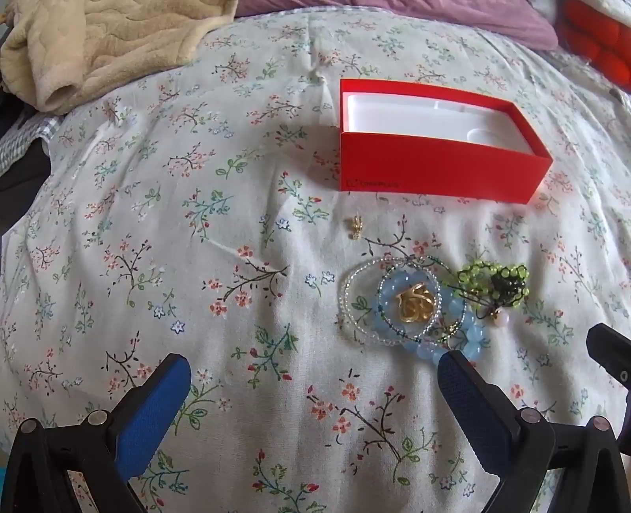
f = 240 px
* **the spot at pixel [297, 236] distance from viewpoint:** 20.5 centimeters
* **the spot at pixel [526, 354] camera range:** 15.7 centimeters
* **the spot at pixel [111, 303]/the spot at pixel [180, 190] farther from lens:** The spot at pixel [180, 190]
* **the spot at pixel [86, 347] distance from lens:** 17.1 centimeters
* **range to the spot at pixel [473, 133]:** 21.4 centimeters
